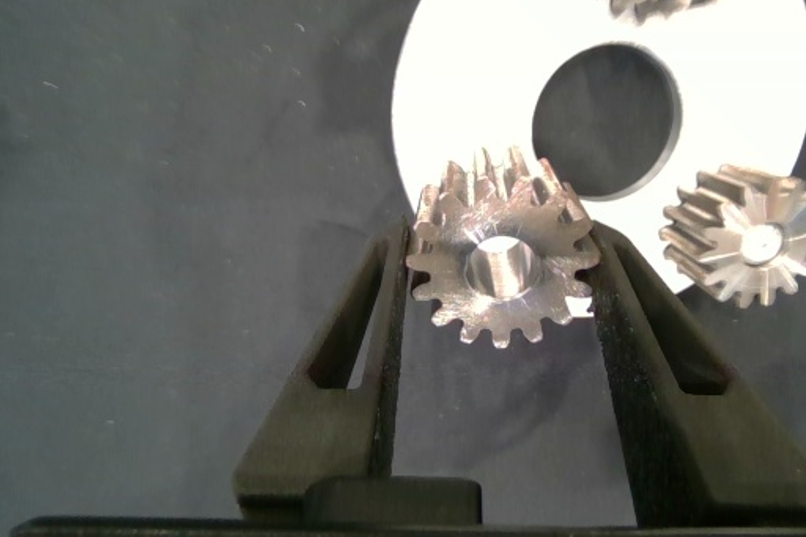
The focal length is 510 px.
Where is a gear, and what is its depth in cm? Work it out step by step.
Pixel: (745, 229)
Edges: (734, 293), (757, 172)
Size in the image = sqrt((757 - 734)^2 + (293 - 172)^2) = 123 px
True size: about 3.8 cm
Depth = focal length * true size / size in the image = 510 * 3.8 / 123 = 15.8 cm
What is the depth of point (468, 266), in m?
0.112
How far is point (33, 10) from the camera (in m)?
0.147
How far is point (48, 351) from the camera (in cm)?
18.3
